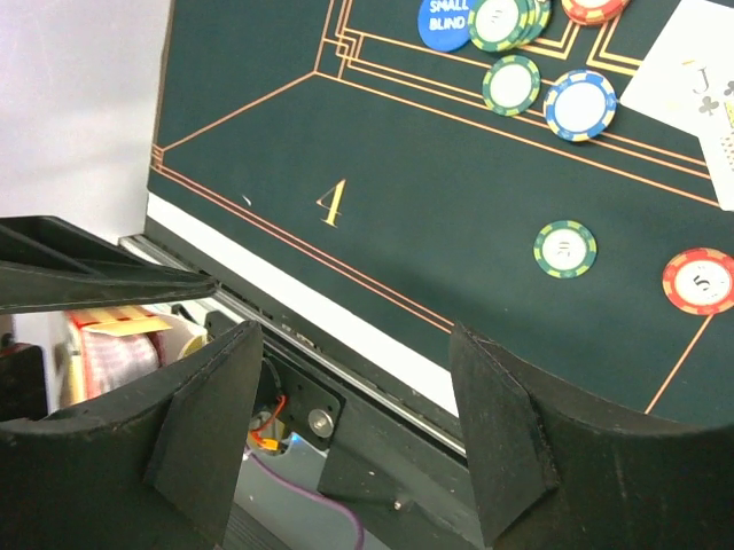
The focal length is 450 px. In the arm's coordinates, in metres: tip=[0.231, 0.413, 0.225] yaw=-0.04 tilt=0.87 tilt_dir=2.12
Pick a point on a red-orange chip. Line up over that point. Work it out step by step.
Red-orange chip: at (700, 275)
Where the gripper would land: (523, 255)
Error right in the picture ~ 0.105 m
Error up in the picture ~ -0.003 m
Picture right, in the arm's axes = (cos(yaw), sin(yaw)) = (cos(-0.04), sin(-0.04)) = (0.999, -0.040)
Picture up, in the arm's axes = (-sin(yaw), cos(yaw)) = (0.040, 0.999)
Move = error right * picture right + error up * picture up = 0.105 * (0.999, -0.040) + (-0.003) * (0.040, 0.999) = (0.105, -0.007) m
Target = tip + move = (0.231, 0.413) + (0.105, -0.007) = (0.336, 0.406) m
Length of the move = sqrt(0.105**2 + (-0.007)**2) = 0.105 m
Lined up before moving (within 0.02 m)? 0.105 >= 0.02, so no
